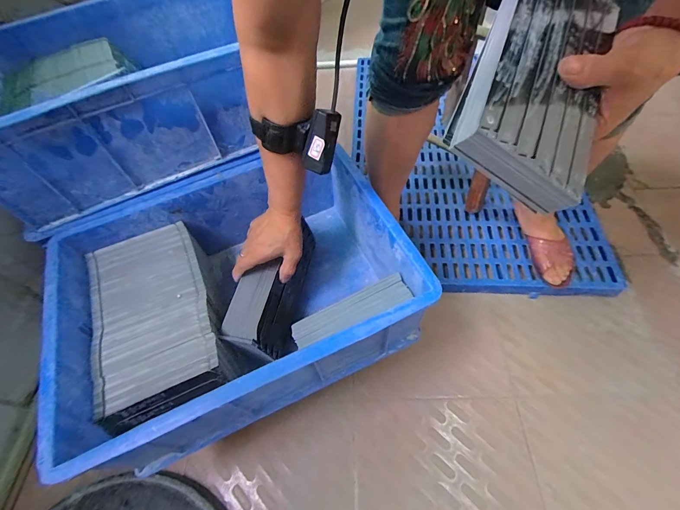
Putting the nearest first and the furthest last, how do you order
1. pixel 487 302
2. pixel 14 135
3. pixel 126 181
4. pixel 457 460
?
1. pixel 14 135
2. pixel 126 181
3. pixel 457 460
4. pixel 487 302

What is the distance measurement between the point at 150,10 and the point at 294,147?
48.2cm

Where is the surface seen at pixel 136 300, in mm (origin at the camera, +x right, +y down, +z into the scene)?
(-299, 67, 492)

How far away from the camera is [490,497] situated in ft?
1.82

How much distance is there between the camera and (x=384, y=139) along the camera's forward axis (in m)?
0.56

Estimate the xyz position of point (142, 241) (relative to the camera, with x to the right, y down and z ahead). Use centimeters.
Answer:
(-32.5, -2.3, 55.3)

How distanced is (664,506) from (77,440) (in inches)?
33.58

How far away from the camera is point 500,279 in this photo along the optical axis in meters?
0.74

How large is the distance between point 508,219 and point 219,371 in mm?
733

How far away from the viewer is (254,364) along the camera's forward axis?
0.53 m

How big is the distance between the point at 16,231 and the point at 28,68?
0.34 meters

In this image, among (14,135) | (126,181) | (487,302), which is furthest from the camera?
(487,302)

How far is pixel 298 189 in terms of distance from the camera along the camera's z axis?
1.515 feet

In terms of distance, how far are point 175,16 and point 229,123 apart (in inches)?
11.99

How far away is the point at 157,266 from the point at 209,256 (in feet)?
0.45

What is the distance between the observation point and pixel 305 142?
39.3cm

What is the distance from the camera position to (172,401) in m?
0.43

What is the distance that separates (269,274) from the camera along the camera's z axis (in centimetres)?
52.1

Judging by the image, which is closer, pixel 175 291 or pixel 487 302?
pixel 175 291

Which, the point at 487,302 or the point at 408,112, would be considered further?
the point at 487,302

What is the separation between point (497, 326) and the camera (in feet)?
2.36

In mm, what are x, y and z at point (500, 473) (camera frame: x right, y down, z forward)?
(275, 374, 573)

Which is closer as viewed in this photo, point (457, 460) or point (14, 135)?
point (14, 135)
